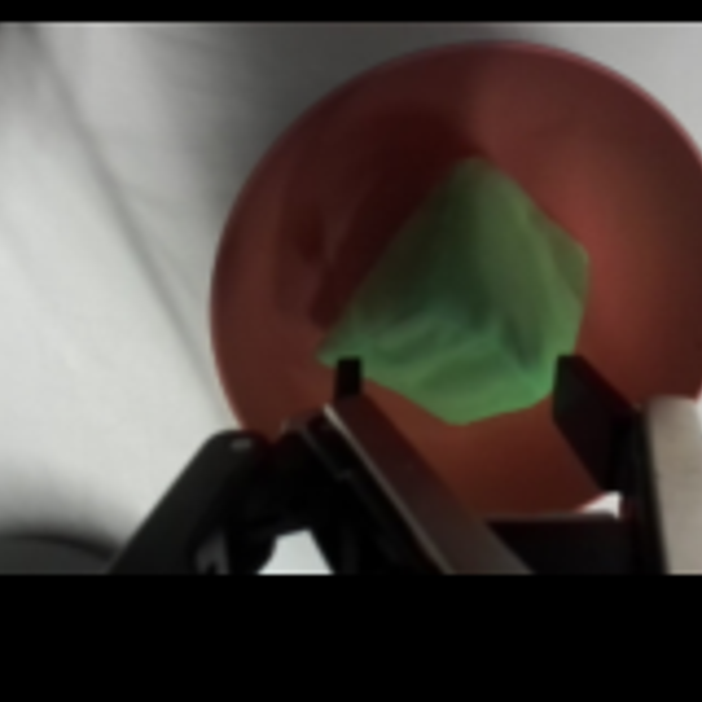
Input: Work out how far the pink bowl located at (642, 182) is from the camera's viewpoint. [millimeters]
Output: About 175 mm.
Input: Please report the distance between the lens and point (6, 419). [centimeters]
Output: 24.9 cm.
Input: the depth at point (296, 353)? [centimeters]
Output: 22.0 cm.
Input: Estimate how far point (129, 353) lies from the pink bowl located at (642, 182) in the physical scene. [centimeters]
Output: Estimated: 21.6 cm.
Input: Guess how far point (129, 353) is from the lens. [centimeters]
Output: Its depth is about 23.8 cm.
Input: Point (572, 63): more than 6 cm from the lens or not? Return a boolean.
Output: true
